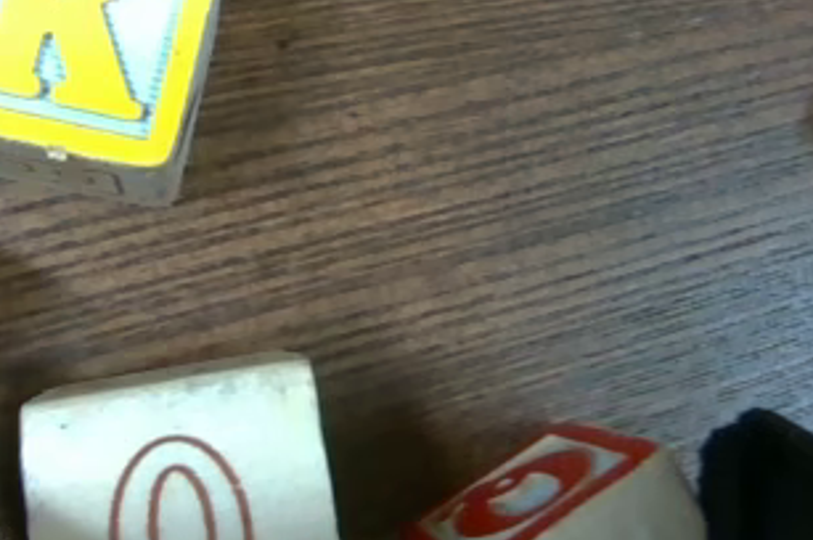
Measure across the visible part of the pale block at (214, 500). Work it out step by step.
Real span: about 3.0 cm
Endpoints: (29, 520), (330, 488)
Span in pixels = sqrt((330 - 29)^2 + (520 - 488)^2) = 303 px
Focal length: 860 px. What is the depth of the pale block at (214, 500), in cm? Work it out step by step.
Distance from the camera = focal length * real span / span in pixels = 860 * 3.0 / 303 = 8.5 cm
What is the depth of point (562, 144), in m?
0.137
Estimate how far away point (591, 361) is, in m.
0.130
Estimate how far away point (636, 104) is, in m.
0.141
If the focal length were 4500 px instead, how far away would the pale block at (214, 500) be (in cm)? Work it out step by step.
Distance from the camera = focal length * real span / span in pixels = 4500 * 3.0 / 303 = 44.6 cm
